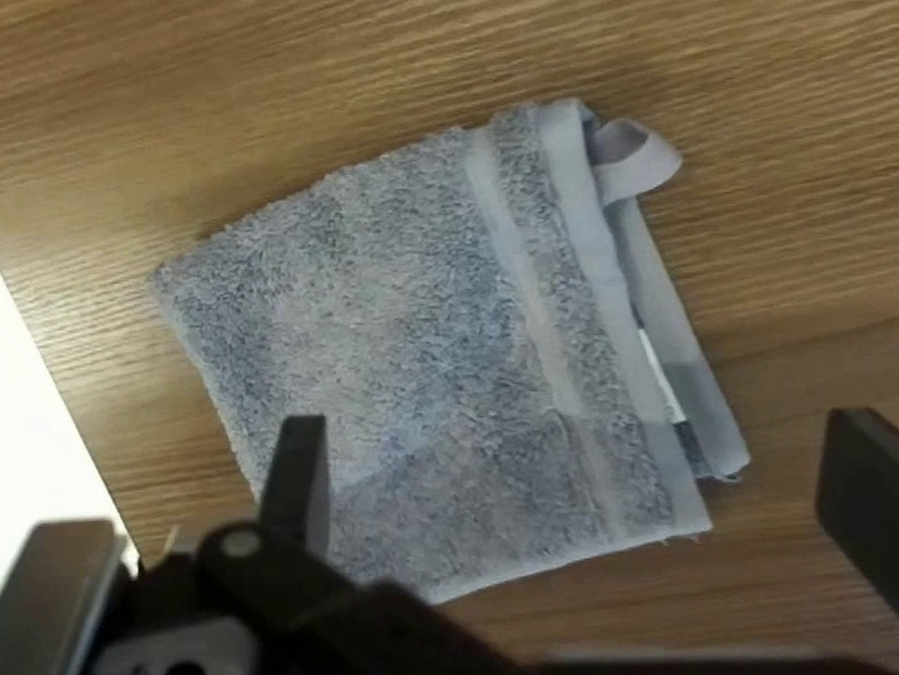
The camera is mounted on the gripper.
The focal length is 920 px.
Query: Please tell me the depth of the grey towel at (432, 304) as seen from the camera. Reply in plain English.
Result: In camera coordinates, the grey towel at (432, 304) has a depth of 31.8 centimetres.
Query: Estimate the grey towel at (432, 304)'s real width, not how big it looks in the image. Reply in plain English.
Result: Edge to edge, the grey towel at (432, 304) spans 17.6 centimetres.
